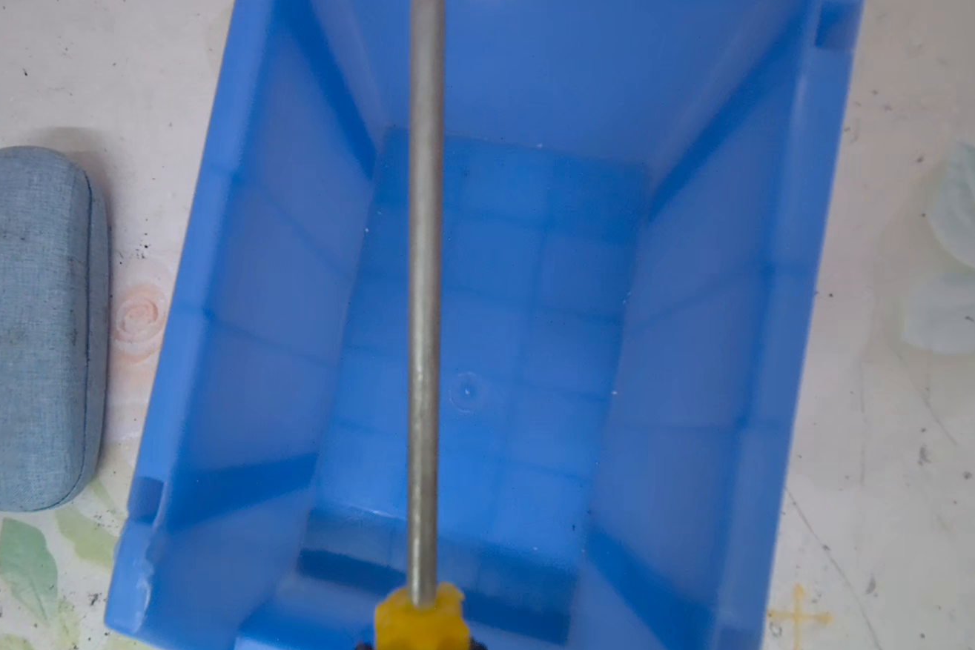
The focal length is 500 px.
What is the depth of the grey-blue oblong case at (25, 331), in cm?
21.8
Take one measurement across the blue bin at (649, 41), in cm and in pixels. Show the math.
Real span ≈ 15.0 cm
Opposite edges: (180, 265), (801, 364)
Apparent span = √((801 − 180)² + (364 − 265)²) = 629 px
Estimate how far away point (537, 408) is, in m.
0.222
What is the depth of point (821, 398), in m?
0.211
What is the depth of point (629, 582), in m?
0.160
